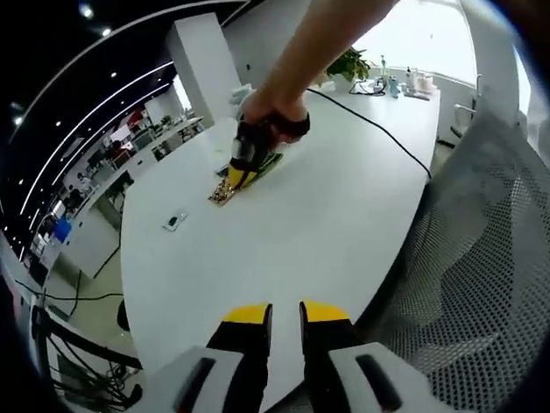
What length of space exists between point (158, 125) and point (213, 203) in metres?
5.63

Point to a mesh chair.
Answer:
[484,259]

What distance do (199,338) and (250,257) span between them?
13.0 cm

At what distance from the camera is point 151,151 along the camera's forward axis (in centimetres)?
185.2

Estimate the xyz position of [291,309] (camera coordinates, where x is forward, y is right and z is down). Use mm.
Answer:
(172, 16, 108)

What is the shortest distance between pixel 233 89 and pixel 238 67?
972 mm

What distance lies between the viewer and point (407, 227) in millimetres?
194

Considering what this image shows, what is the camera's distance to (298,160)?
39.0 cm

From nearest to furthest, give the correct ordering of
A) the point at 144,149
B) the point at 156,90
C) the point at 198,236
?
the point at 198,236 → the point at 144,149 → the point at 156,90

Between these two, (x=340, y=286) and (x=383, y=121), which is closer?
(x=340, y=286)

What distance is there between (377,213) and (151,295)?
376 mm

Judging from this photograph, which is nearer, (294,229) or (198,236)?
(294,229)

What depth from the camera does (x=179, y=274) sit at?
0.25 m

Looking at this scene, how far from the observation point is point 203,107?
2.42 m

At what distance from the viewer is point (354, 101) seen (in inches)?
27.67

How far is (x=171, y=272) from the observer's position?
0.26 meters

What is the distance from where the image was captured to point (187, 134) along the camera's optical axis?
13.896 ft

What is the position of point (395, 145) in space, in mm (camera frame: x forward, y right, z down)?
(343, 273, -146)
